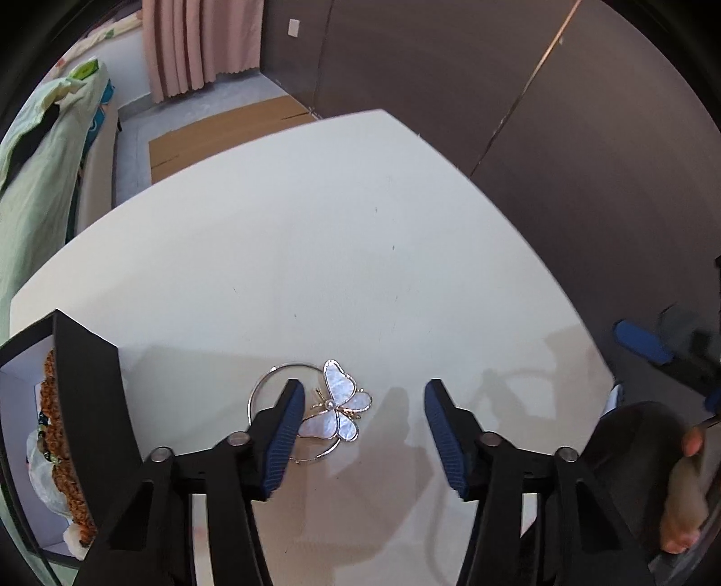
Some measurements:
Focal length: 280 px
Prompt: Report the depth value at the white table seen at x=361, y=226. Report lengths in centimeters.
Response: 17.6 centimeters.

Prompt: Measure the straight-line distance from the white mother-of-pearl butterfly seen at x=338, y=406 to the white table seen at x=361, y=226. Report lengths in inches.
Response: 4.4 inches.

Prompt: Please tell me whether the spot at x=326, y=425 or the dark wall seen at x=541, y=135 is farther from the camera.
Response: The dark wall seen at x=541, y=135.

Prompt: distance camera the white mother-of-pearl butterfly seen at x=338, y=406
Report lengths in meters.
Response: 0.132 meters.

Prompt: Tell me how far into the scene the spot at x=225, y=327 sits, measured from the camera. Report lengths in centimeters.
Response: 13.5 centimeters.

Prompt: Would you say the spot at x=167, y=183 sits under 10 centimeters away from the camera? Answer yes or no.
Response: No.

